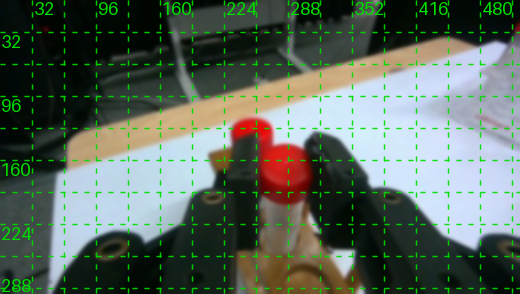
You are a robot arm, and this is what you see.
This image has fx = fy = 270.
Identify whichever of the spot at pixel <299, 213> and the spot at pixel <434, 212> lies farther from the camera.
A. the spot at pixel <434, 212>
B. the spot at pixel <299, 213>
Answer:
A
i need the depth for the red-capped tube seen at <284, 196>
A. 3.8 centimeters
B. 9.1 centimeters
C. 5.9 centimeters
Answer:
B
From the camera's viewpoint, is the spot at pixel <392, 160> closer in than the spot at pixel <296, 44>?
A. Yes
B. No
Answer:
A
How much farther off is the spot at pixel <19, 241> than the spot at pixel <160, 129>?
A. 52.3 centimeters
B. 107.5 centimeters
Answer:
A
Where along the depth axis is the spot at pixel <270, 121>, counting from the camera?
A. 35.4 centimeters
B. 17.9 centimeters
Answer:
A
